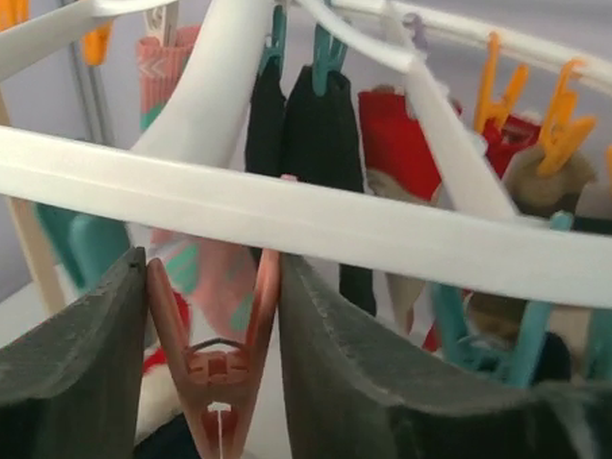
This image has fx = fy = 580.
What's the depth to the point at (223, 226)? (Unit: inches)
Approx. 5.4 in.
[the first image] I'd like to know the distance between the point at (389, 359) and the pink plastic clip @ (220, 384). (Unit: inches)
Approx. 2.7 in.
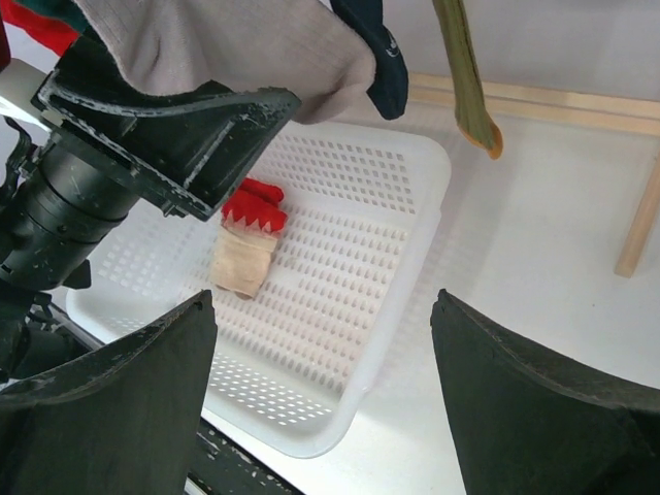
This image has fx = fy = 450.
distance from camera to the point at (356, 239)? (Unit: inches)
Approx. 18.1 in.
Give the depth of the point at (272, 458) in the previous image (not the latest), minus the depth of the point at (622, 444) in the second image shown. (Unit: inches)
22.2 in.
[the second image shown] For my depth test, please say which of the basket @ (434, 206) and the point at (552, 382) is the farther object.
The basket @ (434, 206).
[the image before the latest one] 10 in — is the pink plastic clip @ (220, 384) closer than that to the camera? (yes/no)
Yes.
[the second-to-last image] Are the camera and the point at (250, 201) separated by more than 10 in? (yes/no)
No.
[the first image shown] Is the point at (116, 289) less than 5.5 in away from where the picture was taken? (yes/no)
Yes.
